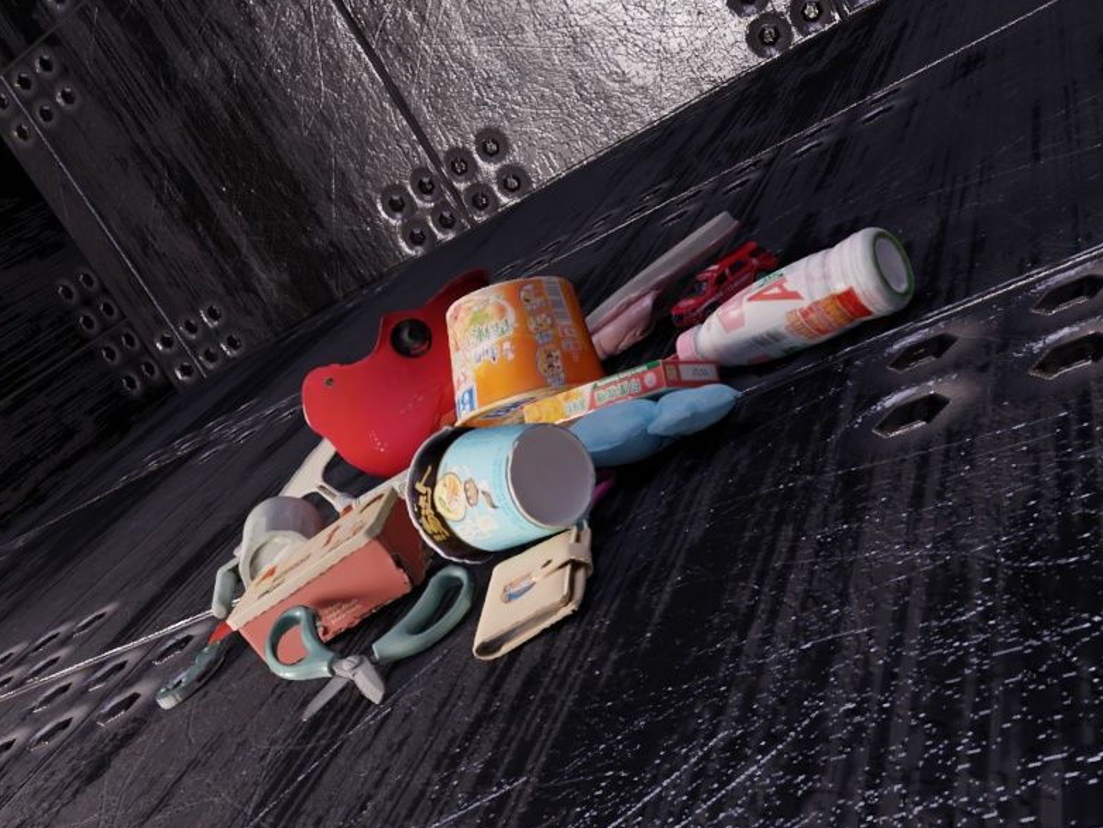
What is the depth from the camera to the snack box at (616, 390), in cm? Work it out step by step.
Opposite edges: (516, 419), (714, 364)
Physical size across the line of sight ~ 17.4 cm
Apparent size = sqrt((714 - 516)**2 + (419 - 364)**2) = 205 px
Focal length ~ 1290 px
Depth = focal length * physical size / apparent size = 1290 * 17.4 / 205 = 109.5 cm
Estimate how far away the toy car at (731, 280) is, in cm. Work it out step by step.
Opposite edges: (670, 318), (768, 250)
Physical size across the line of sight ~ 11.7 cm
Apparent size = sqrt((768 - 670)**2 + (318 - 250)**2) = 119 px
Depth = focal length * physical size / apparent size = 1290 * 11.7 / 119 = 126.8 cm
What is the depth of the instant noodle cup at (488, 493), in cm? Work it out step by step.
Opposite edges: (404, 493), (593, 493)
Physical size across the line of sight ~ 14.1 cm
Apparent size = 593 - 404 = 189 px
Depth = focal length * physical size / apparent size = 1290 * 14.1 / 189 = 96.2 cm
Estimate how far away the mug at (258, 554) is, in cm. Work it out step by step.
Opposite edges: (211, 609), (317, 508)
Physical size across the line of sight ~ 14.1 cm
Apparent size = sqrt((317 - 211)**2 + (609 - 508)**2) = 146 px
Depth = focal length * physical size / apparent size = 1290 * 14.1 / 146 = 124.6 cm
